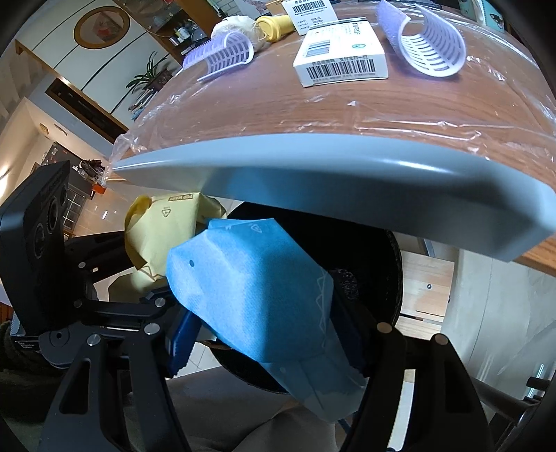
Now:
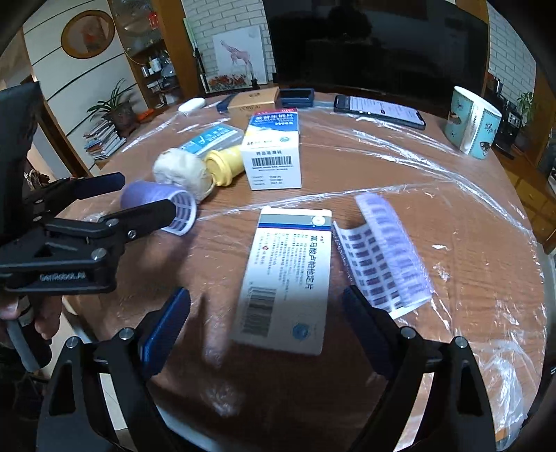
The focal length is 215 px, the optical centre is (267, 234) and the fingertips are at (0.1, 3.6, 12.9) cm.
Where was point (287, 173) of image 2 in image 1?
[325, 14]
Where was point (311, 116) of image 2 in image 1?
[340, 6]
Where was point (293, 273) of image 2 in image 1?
[342, 32]
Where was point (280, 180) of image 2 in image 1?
[320, 21]
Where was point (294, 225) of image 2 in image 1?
[336, 23]
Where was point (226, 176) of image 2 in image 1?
[275, 30]
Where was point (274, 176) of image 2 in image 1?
[315, 18]
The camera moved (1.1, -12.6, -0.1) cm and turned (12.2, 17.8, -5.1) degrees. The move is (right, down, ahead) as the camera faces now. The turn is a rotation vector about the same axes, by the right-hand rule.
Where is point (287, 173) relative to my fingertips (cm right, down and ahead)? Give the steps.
In image 1: (325, 14)
Lens distortion: too large to triangulate
Depth ~ 16.9 cm
Right of the camera ~ 1.7 cm
Down from the camera ~ -4.9 cm
From the fingertips = (right, down, depth) - fingertips = (1.7, -4.9, 16.9) - (0.1, 3.6, 12.9) = (1.6, -8.5, 4.0) cm
If I closed now, would that point be between the fingertips? no
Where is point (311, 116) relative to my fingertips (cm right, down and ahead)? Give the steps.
In image 1: (340, 6)
Lens distortion: too large to triangulate
Depth ~ 25.9 cm
Right of the camera ~ 6.0 cm
Down from the camera ~ -16.1 cm
From the fingertips = (right, down, depth) - fingertips = (6.0, -16.1, 25.9) - (0.1, 3.6, 12.9) = (5.9, -19.7, 13.0) cm
If I closed now, would that point be between the fingertips? no
